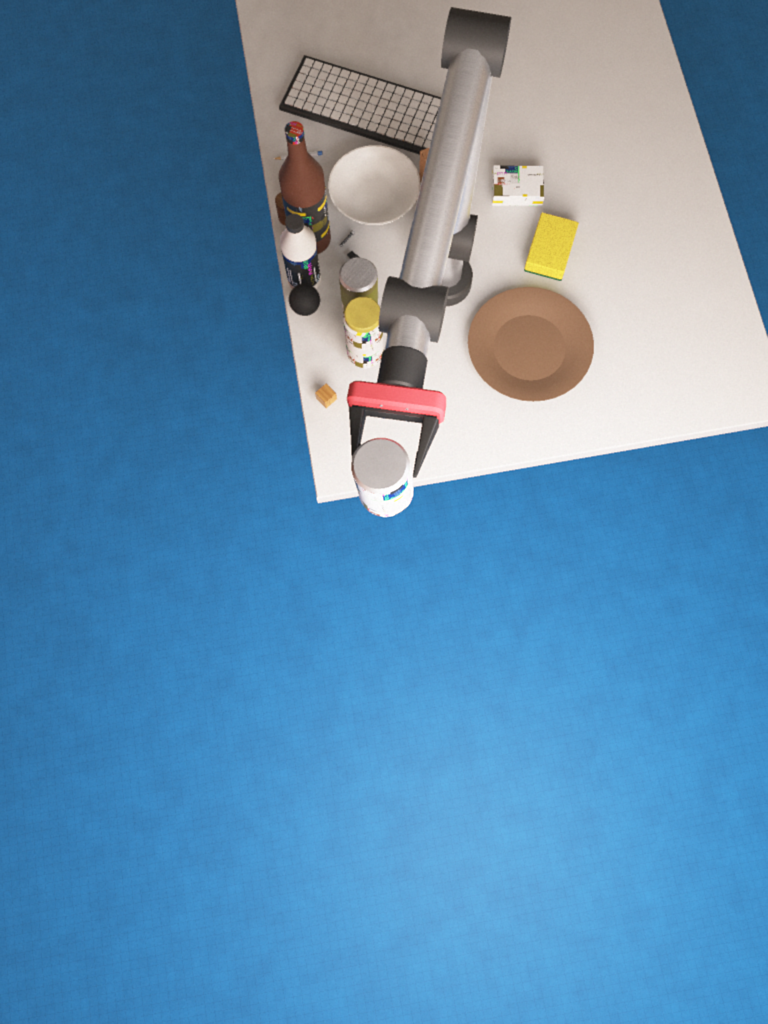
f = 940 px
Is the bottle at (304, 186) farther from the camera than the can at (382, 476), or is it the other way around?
the bottle
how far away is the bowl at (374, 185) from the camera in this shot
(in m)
1.77m
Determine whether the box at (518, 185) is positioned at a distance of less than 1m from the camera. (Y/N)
N
